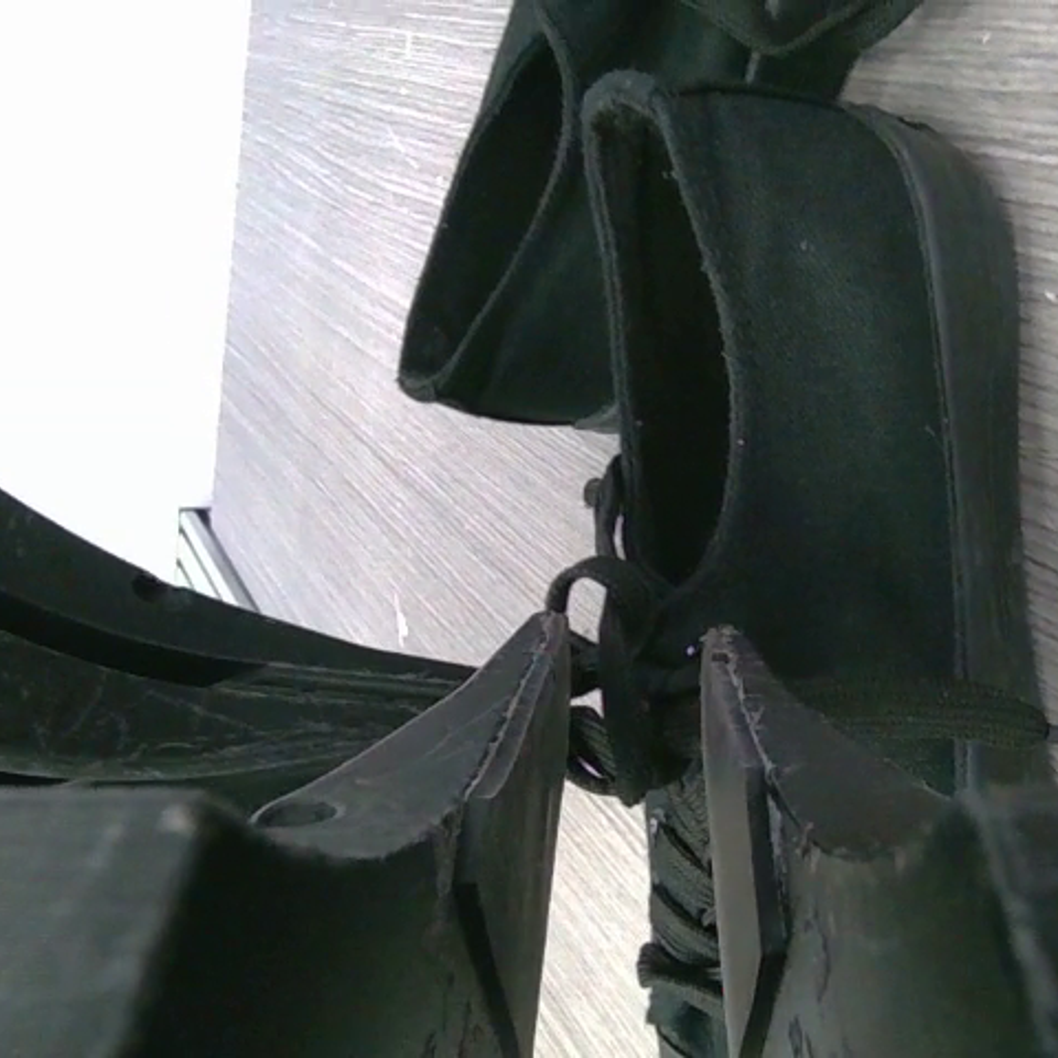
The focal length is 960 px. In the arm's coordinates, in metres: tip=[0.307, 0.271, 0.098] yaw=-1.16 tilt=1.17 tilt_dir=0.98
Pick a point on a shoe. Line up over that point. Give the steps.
Shoe: pixel (505, 320)
Spot straight below the gripper: (788, 627)
Offset right in the image ≈ -0.079 m
Offset up in the image ≈ 0.067 m
Image right, in the arm's axes = (cos(yaw), sin(yaw)) = (cos(-1.16), sin(-1.16)) = (0.399, -0.917)
Image up, in the arm's axes = (-sin(yaw), cos(yaw)) = (0.917, 0.399)
Move = offset right · image right + offset up · image up = -0.079 · (0.399, -0.917) + 0.067 · (0.917, 0.399) = (0.030, 0.099) m
New position = tip + move = (0.307, 0.271) + (0.030, 0.099) = (0.337, 0.370) m
Distance to move = √(0.030² + 0.099²) = 0.103 m
Already lined up (within 0.02 m)? 0.103 ≥ 0.02, so no
